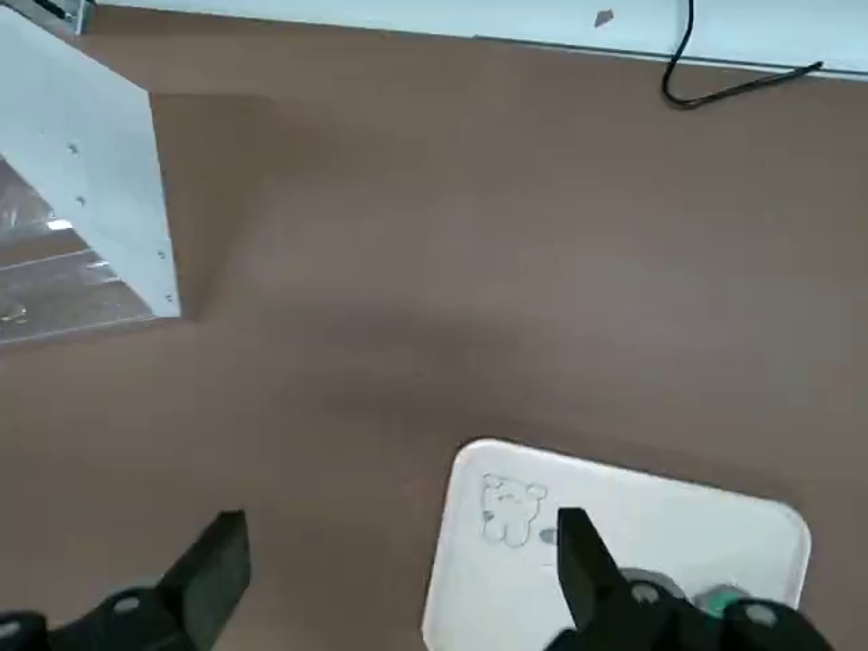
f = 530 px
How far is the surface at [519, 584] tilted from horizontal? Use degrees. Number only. 1
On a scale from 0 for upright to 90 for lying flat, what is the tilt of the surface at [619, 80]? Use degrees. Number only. 90
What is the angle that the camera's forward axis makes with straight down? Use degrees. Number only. 10
